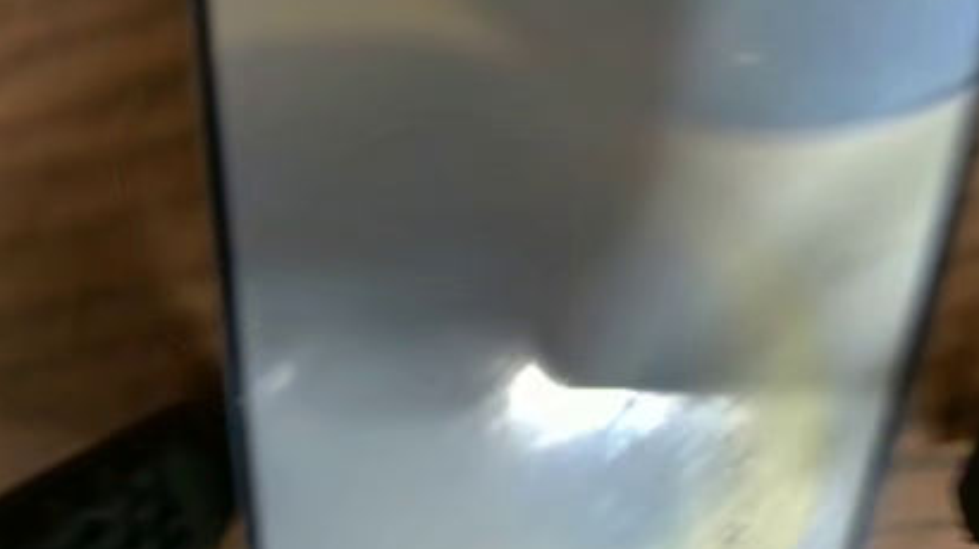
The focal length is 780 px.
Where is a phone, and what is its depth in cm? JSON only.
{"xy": [598, 96], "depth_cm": 7.8}
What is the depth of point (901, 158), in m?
0.082
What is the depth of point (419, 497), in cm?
9.5
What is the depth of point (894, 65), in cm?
7.8
